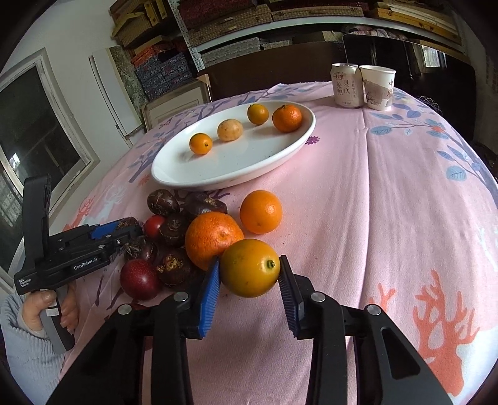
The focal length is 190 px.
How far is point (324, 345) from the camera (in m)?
0.047
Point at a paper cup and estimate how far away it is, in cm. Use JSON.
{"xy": [379, 87], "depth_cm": 22.9}
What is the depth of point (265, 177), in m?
0.220
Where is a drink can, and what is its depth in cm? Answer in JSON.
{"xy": [347, 84], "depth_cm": 26.5}
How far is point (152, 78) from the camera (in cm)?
112.4
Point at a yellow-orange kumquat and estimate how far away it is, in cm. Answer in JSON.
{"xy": [250, 268], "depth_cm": 10.2}
